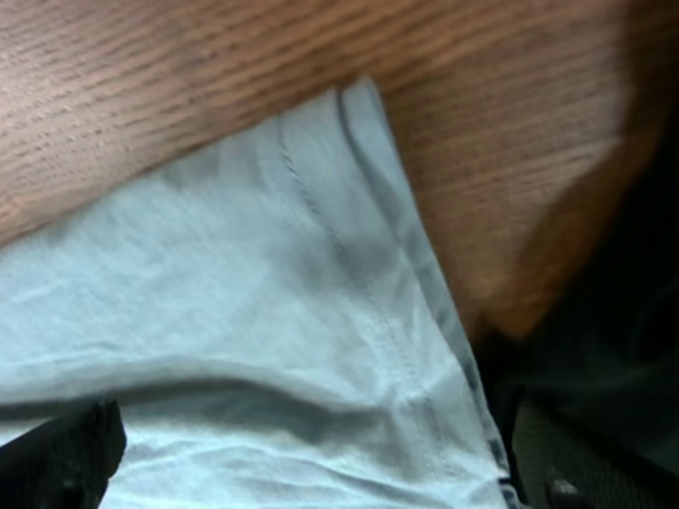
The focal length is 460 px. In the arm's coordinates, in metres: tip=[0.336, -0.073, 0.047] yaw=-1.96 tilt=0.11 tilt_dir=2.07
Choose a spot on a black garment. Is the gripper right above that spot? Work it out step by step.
Black garment: pixel (648, 361)
Where the gripper would land: (331, 280)
Error right in the picture ≈ 0.081 m
Error up in the picture ≈ -0.003 m
Picture right, in the arm's axes = (cos(yaw), sin(yaw)) = (cos(-1.96), sin(-1.96)) = (-0.379, -0.925)
Picture up, in the arm's axes = (-sin(yaw), cos(yaw)) = (0.925, -0.379)
Move = error right × picture right + error up × picture up = 0.081 × (-0.379, -0.925) + (-0.003) × (0.925, -0.379) = (-0.033, -0.074) m
Target = tip + move = (0.336, -0.073) + (-0.033, -0.074) = (0.303, -0.147) m
Distance to move = √((-0.033)² + (-0.074)²) = 0.081 m
Lined up (within 0.02 m)? 0.081 ≥ 0.02, so no
